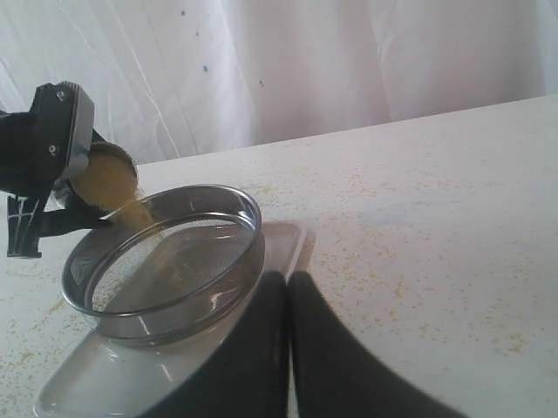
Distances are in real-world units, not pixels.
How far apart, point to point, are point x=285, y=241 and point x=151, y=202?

17.1 cm

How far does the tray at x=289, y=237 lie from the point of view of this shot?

49.3 cm

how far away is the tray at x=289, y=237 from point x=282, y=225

3.0 cm

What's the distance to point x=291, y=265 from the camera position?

44.6 cm

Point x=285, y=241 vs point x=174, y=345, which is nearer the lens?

point x=174, y=345

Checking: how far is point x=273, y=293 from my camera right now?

10.1 cm

